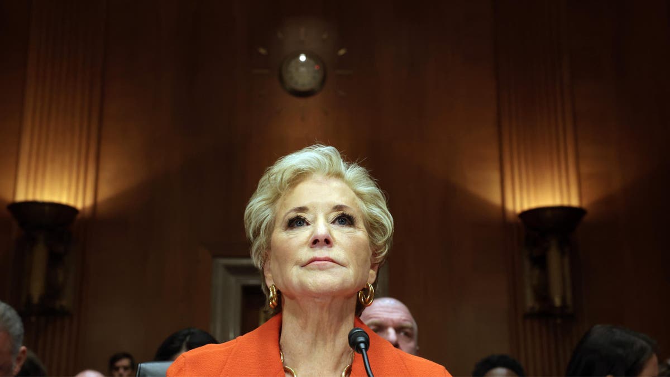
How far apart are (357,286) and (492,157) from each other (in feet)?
16.3

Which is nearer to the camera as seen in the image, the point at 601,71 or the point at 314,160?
the point at 314,160

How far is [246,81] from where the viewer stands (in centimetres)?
688

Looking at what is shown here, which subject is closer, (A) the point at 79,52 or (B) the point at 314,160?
(B) the point at 314,160

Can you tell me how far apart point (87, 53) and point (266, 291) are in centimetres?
498

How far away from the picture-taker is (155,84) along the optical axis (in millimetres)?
6805

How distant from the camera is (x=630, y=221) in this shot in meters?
6.72

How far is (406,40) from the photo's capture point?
7043 millimetres

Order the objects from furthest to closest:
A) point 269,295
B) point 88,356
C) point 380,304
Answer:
point 88,356 → point 380,304 → point 269,295

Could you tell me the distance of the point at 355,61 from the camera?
699 cm

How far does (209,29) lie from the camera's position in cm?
692

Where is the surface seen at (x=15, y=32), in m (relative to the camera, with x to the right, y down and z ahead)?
(-2.85, -1.39, 6.75)

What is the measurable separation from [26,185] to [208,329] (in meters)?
1.94

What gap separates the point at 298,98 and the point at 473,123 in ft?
5.31

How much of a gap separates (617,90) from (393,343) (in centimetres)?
450

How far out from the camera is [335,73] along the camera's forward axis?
6957 millimetres

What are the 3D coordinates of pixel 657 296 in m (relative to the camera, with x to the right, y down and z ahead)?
(2.81, 0.94, 6.58)

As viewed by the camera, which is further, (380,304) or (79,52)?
(79,52)

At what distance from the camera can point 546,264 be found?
6438 mm

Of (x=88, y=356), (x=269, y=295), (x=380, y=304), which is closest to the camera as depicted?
(x=269, y=295)

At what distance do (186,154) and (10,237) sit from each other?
1621mm

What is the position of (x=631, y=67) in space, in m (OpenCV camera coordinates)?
(2.75, -1.12, 7.02)

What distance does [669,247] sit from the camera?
6652 mm
